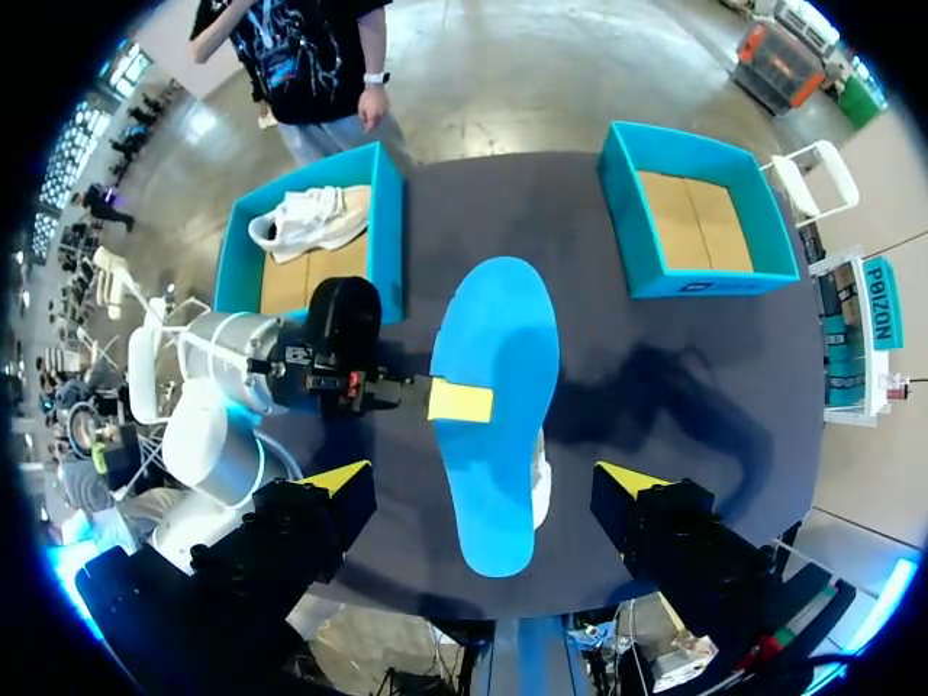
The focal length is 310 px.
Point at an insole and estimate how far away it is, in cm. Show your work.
Pixel: (493, 363)
Endpoints: (430, 407), (542, 423)
Apparent size = √((542 − 430)² + (423 − 407)²) = 113 px
True size ≈ 7.3 cm
Distance from the camera = focal length × true size / apparent size = 310 × 7.3 / 113 = 20.0 cm
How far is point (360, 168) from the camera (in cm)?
45.2
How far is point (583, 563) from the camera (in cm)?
47.2
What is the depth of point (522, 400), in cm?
19.9
